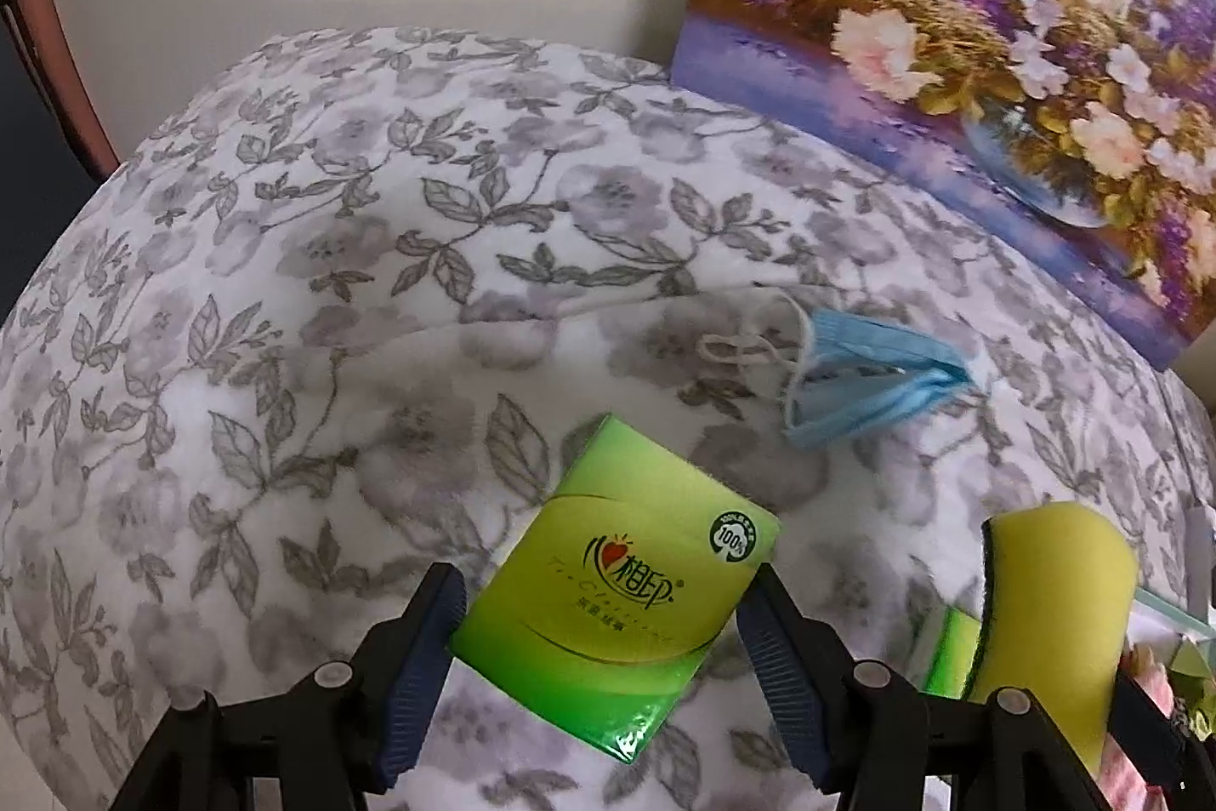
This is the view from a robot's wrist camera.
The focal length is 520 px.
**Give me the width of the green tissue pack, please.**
1.7 inches or so.

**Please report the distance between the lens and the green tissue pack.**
The camera is 3.9 inches from the green tissue pack.

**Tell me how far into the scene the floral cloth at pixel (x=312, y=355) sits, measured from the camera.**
It's about 8.9 inches away.

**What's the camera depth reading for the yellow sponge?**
Close to 4.1 inches.

